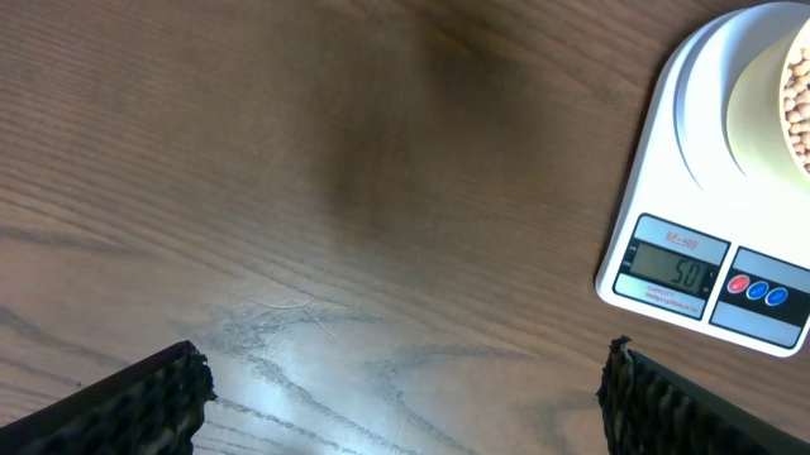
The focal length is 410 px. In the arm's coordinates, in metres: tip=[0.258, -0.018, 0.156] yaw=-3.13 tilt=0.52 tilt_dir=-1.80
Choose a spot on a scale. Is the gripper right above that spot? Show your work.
Scale: at (706, 263)
Where the gripper would land: (371, 293)
Error right in the image ~ 0.216 m
Error up in the image ~ 0.019 m
Image right, in the arm's axes = (cos(yaw), sin(yaw)) = (cos(-3.13), sin(-3.13)) = (-1.000, -0.012)
Image up, in the arm's axes = (-sin(yaw), cos(yaw)) = (0.012, -1.000)
Move = error right * image right + error up * image up = 0.216 * (-1.000, -0.012) + 0.019 * (0.012, -1.000) = (-0.216, -0.022) m
Goal = tip + move = (0.258, -0.018) + (-0.216, -0.022) = (0.042, -0.040) m
Distance to move = sqrt((-0.216)**2 + (-0.022)**2) = 0.217 m
Lined up (within 0.02 m)? 0.217 >= 0.02, so no
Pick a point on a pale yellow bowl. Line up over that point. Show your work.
Pale yellow bowl: at (766, 158)
Where the gripper would land: (371, 293)
Error right in the image ~ 0.218 m
Error up in the image ~ 0.080 m
Image right, in the arm's axes = (cos(yaw), sin(yaw)) = (cos(-3.13), sin(-3.13)) = (-1.000, -0.012)
Image up, in the arm's axes = (-sin(yaw), cos(yaw)) = (0.012, -1.000)
Move = error right * image right + error up * image up = 0.218 * (-1.000, -0.012) + 0.080 * (0.012, -1.000) = (-0.217, -0.083) m
Goal = tip + move = (0.258, -0.018) + (-0.217, -0.083) = (0.041, -0.101) m
Distance to move = sqrt((-0.217)**2 + (-0.083)**2) = 0.232 m
Lined up already (within 0.02 m)? 0.232 >= 0.02, so no
